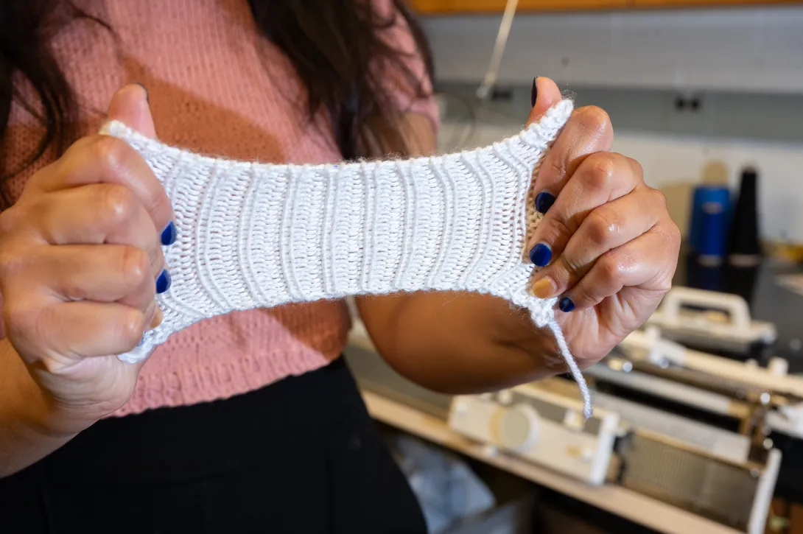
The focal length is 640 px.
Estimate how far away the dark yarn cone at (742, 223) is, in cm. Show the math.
Opposite edges: (744, 167), (744, 266)
True size ≈ 20.6 cm
Size in pixels = 266 - 167 = 99 px
Depth = focal length · true size / size in pixels = 640 · 20.6 / 99 = 133.2 cm
